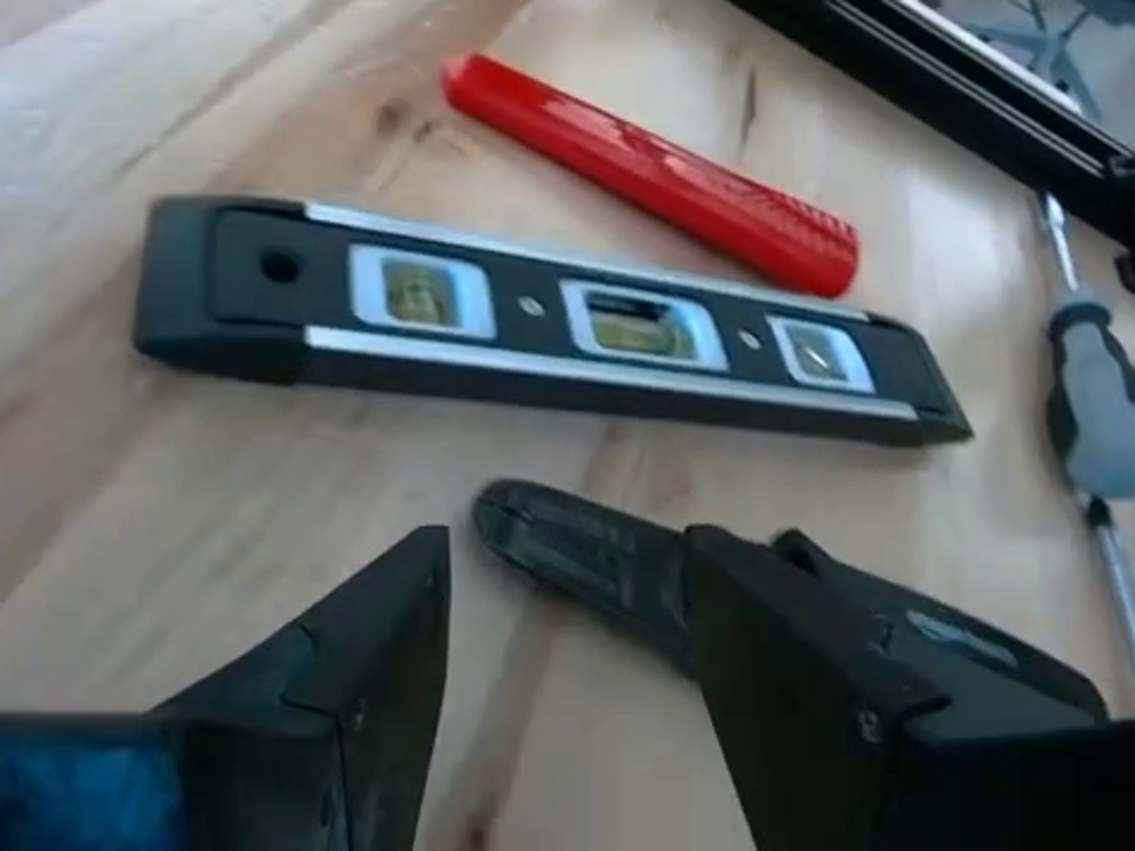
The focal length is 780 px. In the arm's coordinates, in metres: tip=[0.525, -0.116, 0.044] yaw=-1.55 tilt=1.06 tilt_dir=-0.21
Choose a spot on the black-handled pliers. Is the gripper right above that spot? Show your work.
Black-handled pliers: at (610, 553)
Going straight down, the gripper lands at: (470, 671)
Gap right in the picture ~ 0.027 m
Gap up in the picture ~ 0.024 m
Picture right, in the arm's axes = (cos(yaw), sin(yaw)) = (cos(-1.55), sin(-1.55)) = (0.021, -1.000)
Picture up, in the arm's axes = (-sin(yaw), cos(yaw)) = (1.000, 0.021)
Move = gap right * picture right + gap up * picture up = 0.027 * (0.021, -1.000) + 0.024 * (1.000, 0.021) = (0.025, -0.026) m
Target = tip + move = (0.525, -0.116) + (0.025, -0.026) = (0.550, -0.142) m
Distance to move = sqrt(0.025**2 + (-0.026)**2) = 0.036 m
Lined up (within 0.02 m)? 0.036 >= 0.02, so no
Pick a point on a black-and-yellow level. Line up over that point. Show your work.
Black-and-yellow level: at (550, 314)
Going straight down, the gripper lands at: (470, 671)
Gap right in the picture ~ 0.012 m
Gap up in the picture ~ 0.081 m
Picture right, in the arm's axes = (cos(yaw), sin(yaw)) = (cos(-1.55), sin(-1.55)) = (0.021, -1.000)
Picture up, in the arm's axes = (-sin(yaw), cos(yaw)) = (1.000, 0.021)
Move = gap right * picture right + gap up * picture up = 0.012 * (0.021, -1.000) + 0.081 * (1.000, 0.021) = (0.081, -0.010) m
Target = tip + move = (0.525, -0.116) + (0.081, -0.010) = (0.606, -0.126) m
Distance to move = sqrt(0.081**2 + (-0.010)**2) = 0.082 m
Lined up before the move (within 0.02 m)? 0.082 >= 0.02, so no
